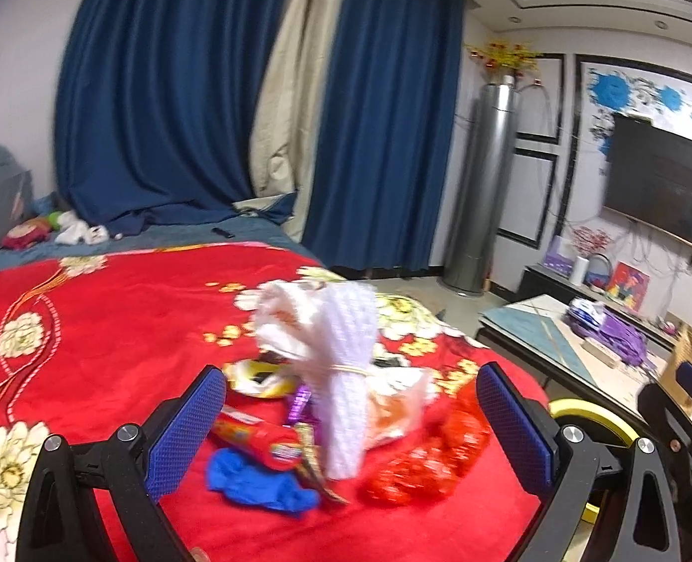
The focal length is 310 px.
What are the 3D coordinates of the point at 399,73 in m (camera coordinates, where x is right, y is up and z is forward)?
(0.375, 1.477, 1.800)

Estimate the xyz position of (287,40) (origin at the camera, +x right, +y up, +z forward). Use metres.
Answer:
(-0.331, 1.366, 1.320)

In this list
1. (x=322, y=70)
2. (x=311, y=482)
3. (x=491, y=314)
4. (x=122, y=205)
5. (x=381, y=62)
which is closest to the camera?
(x=311, y=482)

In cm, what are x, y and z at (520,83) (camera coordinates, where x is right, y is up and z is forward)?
(156.9, 179.1, 201.8)

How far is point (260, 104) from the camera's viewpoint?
4.605 ft

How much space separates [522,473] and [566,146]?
270.1cm

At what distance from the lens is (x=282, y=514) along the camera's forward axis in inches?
5.83

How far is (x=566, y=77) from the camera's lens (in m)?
1.635

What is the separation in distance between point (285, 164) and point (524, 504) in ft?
5.717

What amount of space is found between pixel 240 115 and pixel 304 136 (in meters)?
0.395

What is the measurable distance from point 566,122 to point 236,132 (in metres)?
2.455

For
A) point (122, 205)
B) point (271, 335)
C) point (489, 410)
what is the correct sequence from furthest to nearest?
1. point (122, 205)
2. point (271, 335)
3. point (489, 410)

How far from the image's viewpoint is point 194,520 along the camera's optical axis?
131mm

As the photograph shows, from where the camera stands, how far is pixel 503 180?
2165mm

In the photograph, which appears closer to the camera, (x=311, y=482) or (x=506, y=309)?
(x=311, y=482)

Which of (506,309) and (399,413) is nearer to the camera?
(399,413)

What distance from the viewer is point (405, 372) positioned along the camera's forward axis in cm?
24.3

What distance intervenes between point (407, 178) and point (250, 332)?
80.35 inches

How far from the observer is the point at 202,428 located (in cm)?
8.4

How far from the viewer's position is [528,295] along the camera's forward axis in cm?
190.9

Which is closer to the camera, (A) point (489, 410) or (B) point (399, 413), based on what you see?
(A) point (489, 410)

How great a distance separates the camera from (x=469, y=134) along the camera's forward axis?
232.8cm

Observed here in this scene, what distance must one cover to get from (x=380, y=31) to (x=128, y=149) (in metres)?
1.741
